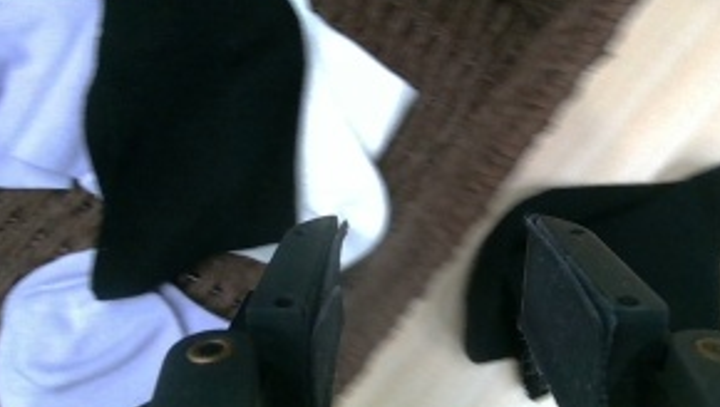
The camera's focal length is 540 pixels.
distance from the point at (83,112) to the white socks at pixel (6,102)	4 cm.
the point at (522,145) depth estimate	13 cm.
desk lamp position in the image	Desk lamp not found.
